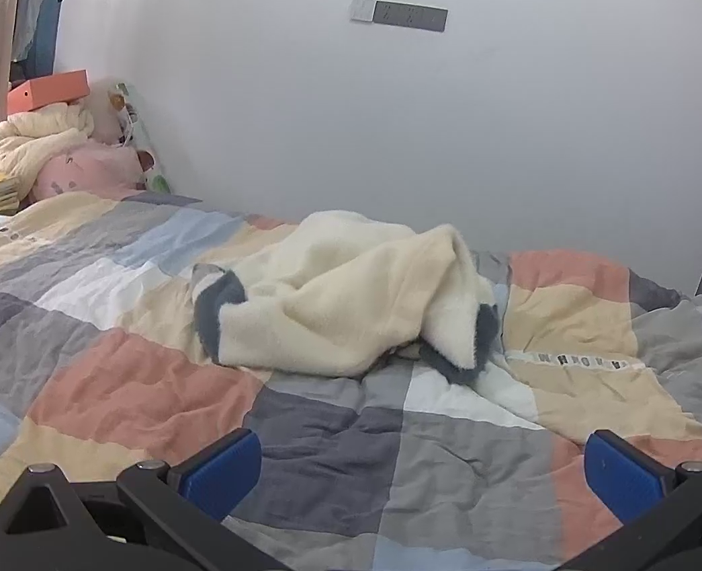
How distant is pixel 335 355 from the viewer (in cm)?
56.8

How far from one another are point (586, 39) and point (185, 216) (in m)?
1.512

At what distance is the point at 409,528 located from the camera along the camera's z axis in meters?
0.368

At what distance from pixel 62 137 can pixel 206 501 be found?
78.57 inches

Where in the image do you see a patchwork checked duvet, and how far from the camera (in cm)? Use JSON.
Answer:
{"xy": [110, 380], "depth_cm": 49.8}

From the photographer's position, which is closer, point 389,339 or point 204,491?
point 204,491

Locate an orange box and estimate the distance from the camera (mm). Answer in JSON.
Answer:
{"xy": [50, 91], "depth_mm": 1694}

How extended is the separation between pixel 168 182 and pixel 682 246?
7.160 ft

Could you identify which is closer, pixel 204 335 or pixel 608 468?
pixel 608 468

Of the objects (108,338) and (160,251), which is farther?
(160,251)

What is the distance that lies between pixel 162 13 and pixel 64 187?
2.785ft

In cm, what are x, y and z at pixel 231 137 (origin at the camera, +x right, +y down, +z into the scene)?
(-49.4, -59.4, 194.2)

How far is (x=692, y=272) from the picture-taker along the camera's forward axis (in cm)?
177.0

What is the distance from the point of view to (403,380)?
56.3cm

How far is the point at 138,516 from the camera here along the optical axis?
0.268 feet

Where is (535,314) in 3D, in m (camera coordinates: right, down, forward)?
(0.291, 0.044, 0.763)

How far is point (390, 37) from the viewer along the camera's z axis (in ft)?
5.566

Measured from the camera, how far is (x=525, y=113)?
170.1 cm

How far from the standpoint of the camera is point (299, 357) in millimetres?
562
